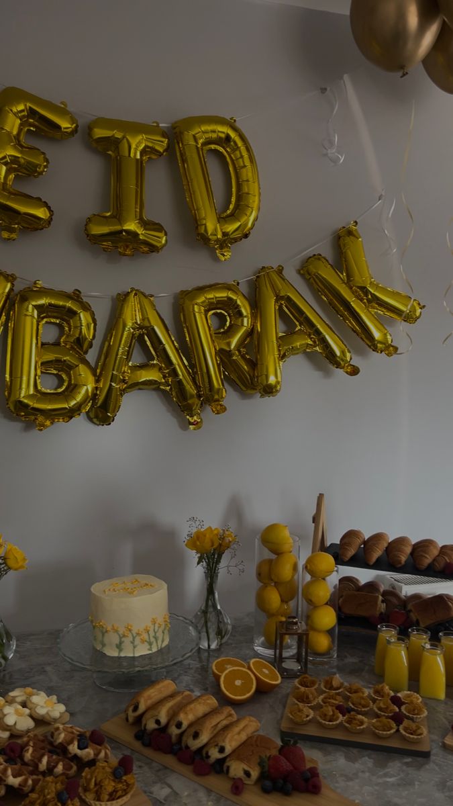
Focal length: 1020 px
- the clear glass vase at (212, 617) width across (feet): 0.3
- the tall glass cylinder with lemons at (276, 586) grasp width (feet): 0.3
- the white frosted cake at (129, 615) measured width (feet): 0.6
- the clear glass vase at (212, 617) overall length (feet): 0.6
- length of the tall glass cylinder with lemons at (276, 586) (feet): 1.0
